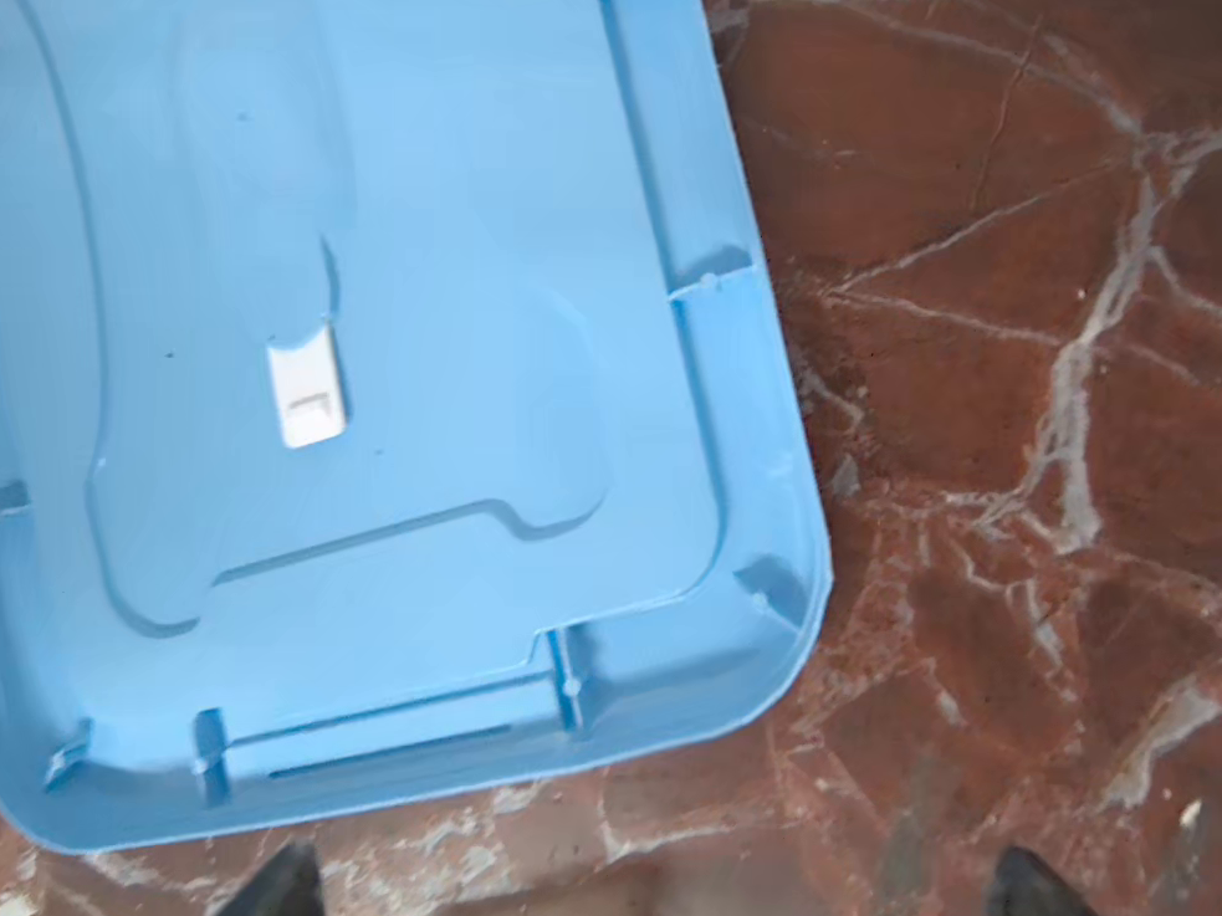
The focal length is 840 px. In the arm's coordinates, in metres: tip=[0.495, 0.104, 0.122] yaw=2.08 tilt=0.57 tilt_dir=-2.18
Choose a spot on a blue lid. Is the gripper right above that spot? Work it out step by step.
Blue lid: at (362, 467)
Spot straight below the gripper: (751, 664)
Gap right in the image ~ -0.101 m
Gap up in the image ~ 0.040 m
Image right, in the arm's axes = (cos(yaw), sin(yaw)) = (cos(2.08), sin(2.08)) = (-0.487, 0.873)
Image up, in the arm's axes = (-sin(yaw), cos(yaw)) = (-0.873, -0.487)
Move = gap right * image right + gap up * image up = -0.101 * (-0.487, 0.873) + 0.040 * (-0.873, -0.487) = (0.014, -0.108) m
Goal = tip + move = (0.495, 0.104) + (0.014, -0.108) = (0.509, -0.004) m
Distance to move = sqrt(0.014**2 + (-0.108)**2) = 0.109 m
Lined up (within 0.02 m)? 0.109 >= 0.02, so no
